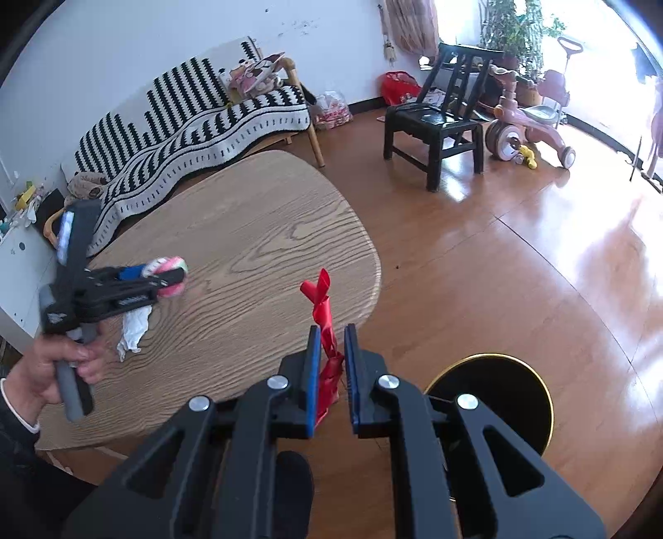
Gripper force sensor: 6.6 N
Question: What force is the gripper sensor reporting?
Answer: 6.6 N

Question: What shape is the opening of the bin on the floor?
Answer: The opening of the bin is round.

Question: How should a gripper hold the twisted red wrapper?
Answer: Pinch it gently between the jaws so the thin wrapper doesn't tear or slip.

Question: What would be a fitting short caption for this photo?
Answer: Robot grippers in a sunny living room

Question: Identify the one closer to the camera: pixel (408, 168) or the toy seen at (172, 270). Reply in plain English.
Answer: The toy seen at (172, 270), I think.

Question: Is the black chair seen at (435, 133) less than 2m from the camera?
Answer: yes

